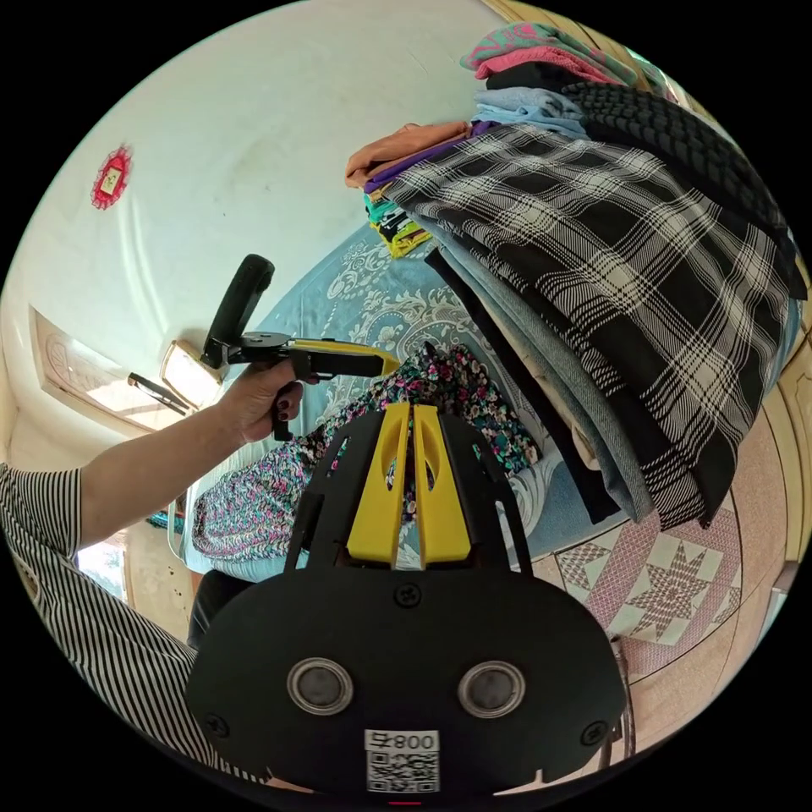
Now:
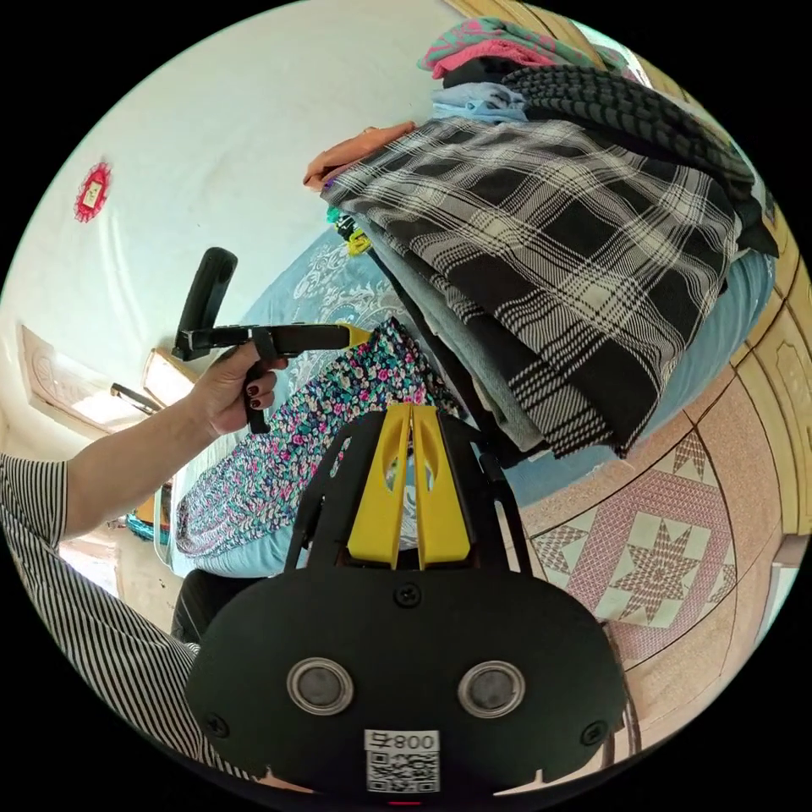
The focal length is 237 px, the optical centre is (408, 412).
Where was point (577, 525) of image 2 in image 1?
[601, 543]
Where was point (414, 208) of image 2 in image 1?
[518, 229]
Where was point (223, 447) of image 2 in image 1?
[248, 454]
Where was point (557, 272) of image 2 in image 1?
[675, 342]
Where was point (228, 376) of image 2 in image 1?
moved
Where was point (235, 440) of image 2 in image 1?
[262, 447]
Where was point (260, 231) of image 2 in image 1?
[290, 225]
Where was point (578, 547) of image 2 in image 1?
[600, 565]
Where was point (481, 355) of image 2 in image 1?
[617, 433]
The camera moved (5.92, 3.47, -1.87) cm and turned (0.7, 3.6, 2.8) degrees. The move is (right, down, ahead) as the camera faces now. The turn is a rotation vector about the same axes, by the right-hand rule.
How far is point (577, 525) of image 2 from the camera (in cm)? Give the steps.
Match in image 1: (601, 543)
Lens distortion: too large to triangulate
Depth by eye ≈ 54.8 cm
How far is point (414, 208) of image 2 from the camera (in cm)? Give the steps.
Match in image 1: (518, 229)
Lens distortion: too large to triangulate
Depth by eye ≈ 15.3 cm
